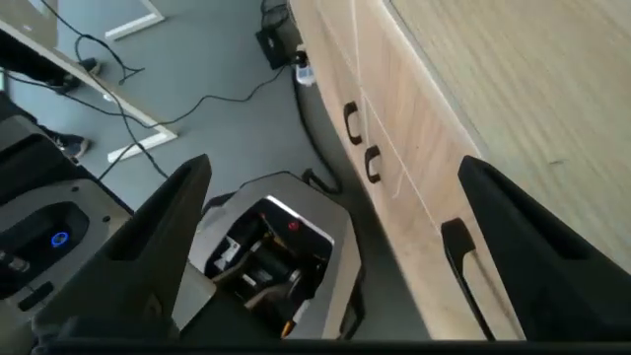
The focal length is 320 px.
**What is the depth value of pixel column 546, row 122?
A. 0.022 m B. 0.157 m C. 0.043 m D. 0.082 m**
B

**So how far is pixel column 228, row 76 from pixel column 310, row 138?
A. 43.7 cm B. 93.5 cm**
A

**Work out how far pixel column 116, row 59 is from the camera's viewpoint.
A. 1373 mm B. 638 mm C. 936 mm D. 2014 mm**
A

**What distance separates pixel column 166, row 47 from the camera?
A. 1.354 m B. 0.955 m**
A

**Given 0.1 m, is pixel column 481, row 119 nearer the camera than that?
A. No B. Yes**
A

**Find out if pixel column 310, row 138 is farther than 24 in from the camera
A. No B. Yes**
B

